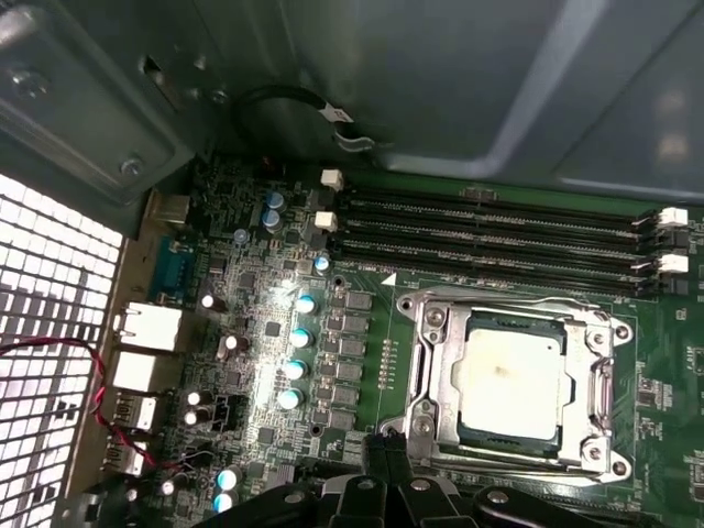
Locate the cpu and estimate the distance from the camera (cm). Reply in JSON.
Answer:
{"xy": [513, 380], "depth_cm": 18.0}

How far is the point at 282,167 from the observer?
215 millimetres

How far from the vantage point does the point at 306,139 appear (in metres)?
0.195

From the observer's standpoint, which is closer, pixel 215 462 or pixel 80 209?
pixel 80 209

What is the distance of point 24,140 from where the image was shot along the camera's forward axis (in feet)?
0.382

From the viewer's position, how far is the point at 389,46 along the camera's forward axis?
0.137 metres

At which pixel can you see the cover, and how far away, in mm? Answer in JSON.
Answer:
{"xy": [601, 386], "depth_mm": 179}

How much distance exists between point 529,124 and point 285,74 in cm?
9.1

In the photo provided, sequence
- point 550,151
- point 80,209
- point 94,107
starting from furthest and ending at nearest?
1. point 550,151
2. point 80,209
3. point 94,107

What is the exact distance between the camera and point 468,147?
0.189 m

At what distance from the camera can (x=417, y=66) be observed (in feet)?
0.472

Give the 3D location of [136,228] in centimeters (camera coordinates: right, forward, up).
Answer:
(-8.9, 18.1, 1.8)

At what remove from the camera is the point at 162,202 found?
188 millimetres

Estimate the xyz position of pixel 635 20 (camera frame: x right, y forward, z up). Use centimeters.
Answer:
(7.2, 10.9, 6.3)

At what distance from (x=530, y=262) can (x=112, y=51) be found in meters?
0.174

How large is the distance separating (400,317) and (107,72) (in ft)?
0.461

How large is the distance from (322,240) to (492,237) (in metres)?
0.078

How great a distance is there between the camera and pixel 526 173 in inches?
7.68

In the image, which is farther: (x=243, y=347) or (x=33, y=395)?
(x=243, y=347)
